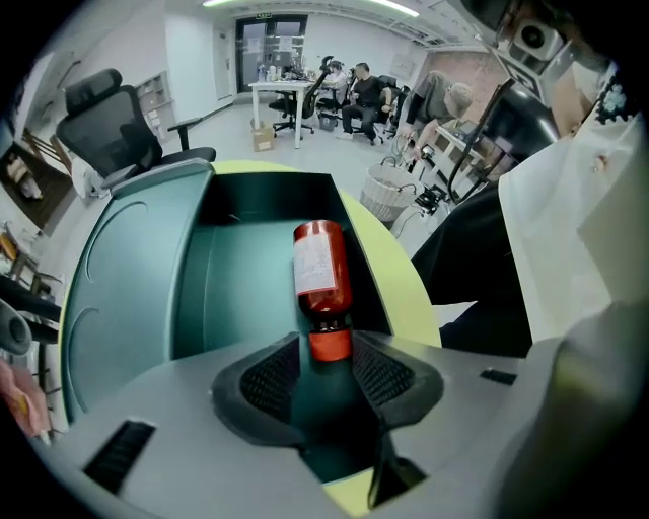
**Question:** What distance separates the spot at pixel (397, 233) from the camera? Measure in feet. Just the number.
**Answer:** 4.0

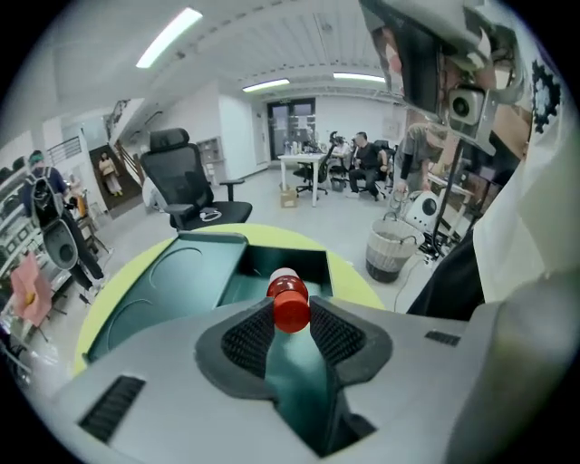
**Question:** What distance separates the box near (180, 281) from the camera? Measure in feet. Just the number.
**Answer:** 0.5

